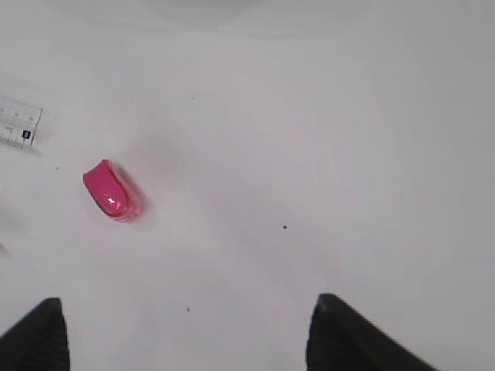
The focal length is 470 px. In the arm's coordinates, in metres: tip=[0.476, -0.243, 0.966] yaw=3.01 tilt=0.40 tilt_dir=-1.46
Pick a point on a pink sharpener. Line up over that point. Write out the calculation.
Pink sharpener: pixel (111, 189)
Where the gripper would land: (208, 239)
Error right in the picture ≈ -0.055 m
Error up in the picture ≈ 0.032 m
Picture right, in the arm's axes = (cos(yaw), sin(yaw)) = (cos(3.01), sin(3.01)) = (-0.991, 0.131)
Picture up, in the arm's axes = (-sin(yaw), cos(yaw)) = (-0.131, -0.991)
Move = error right · picture right + error up · picture up = -0.055 · (-0.991, 0.131) + 0.032 · (-0.131, -0.991) = (0.050, -0.039) m
Target = tip + move = (0.476, -0.243) + (0.050, -0.039) = (0.526, -0.282) m
Length of the move = √(0.050² + (-0.039)²) = 0.063 m
Already lined up (within 0.02 m)? 0.063 ≥ 0.02, so no
